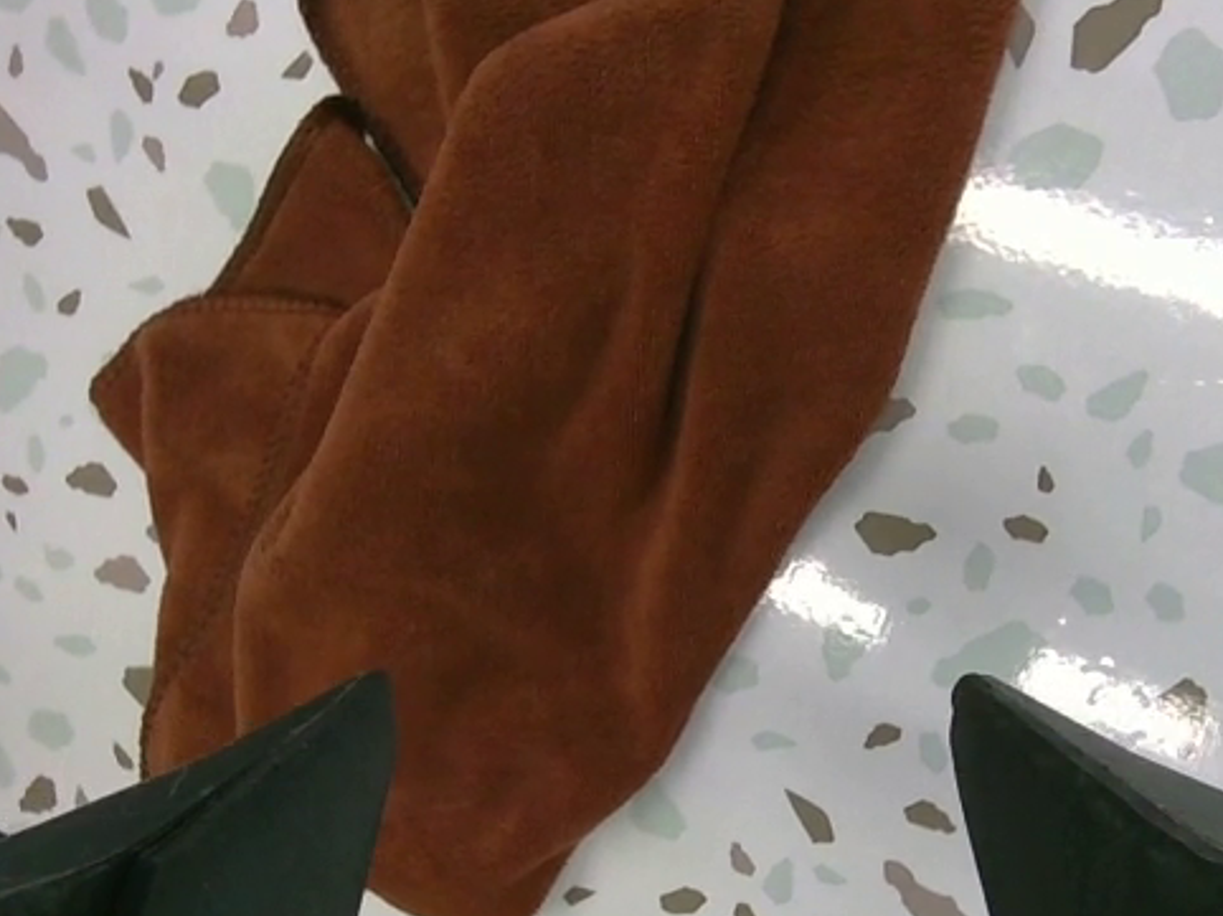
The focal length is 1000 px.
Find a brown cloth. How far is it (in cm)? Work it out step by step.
Pixel: (498, 442)
Opposite edges: (265, 201), (825, 488)
Size in pixels = sqrt((825 - 265)^2 + (488 - 201)^2) = 629 px
Actual size ≈ 16.1 cm
Distance from the camera = focal length * actual size / size in pixels = 1000 * 16.1 / 629 = 25.6 cm
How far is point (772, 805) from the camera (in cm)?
27.4
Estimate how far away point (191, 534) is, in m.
0.281
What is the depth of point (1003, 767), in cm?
12.7
